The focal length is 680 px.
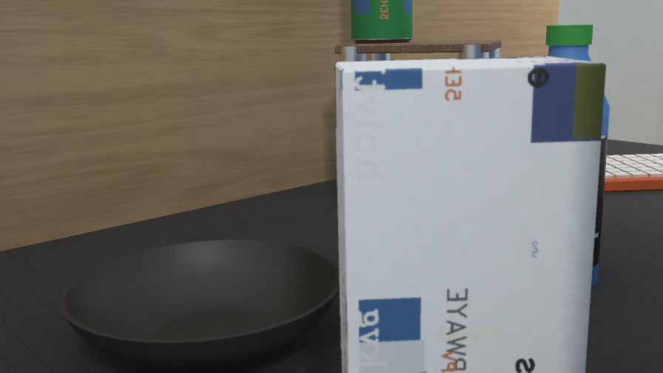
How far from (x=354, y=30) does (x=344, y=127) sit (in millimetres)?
499

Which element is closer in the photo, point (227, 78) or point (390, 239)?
point (390, 239)

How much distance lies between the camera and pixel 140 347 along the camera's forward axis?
32.9 centimetres

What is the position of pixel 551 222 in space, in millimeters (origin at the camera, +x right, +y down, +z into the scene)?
(82, 13, 253)

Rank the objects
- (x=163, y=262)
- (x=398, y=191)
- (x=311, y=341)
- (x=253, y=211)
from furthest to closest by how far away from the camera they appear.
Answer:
1. (x=253, y=211)
2. (x=163, y=262)
3. (x=311, y=341)
4. (x=398, y=191)

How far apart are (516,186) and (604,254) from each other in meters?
0.339

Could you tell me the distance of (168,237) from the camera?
24.47 inches

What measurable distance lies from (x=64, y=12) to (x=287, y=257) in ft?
1.047

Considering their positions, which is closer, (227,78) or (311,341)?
(311,341)

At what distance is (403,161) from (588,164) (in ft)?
0.224

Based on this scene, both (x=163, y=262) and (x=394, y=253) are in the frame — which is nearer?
(x=394, y=253)

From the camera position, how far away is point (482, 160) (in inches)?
9.69

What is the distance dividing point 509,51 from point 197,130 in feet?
1.807

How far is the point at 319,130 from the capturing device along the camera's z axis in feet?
2.673

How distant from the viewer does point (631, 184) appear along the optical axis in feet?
2.429

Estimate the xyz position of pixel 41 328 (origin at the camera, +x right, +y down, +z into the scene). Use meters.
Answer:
(-0.187, 0.091, 0.437)

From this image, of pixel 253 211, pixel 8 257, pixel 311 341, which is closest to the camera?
pixel 311 341

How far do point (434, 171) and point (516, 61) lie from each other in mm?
56

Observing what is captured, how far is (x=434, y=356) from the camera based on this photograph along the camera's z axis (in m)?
0.263

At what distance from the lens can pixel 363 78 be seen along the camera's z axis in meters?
0.237

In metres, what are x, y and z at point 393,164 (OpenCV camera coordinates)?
(0.022, -0.008, 0.245)

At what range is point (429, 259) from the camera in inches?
10.00

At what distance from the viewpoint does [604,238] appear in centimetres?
58.7
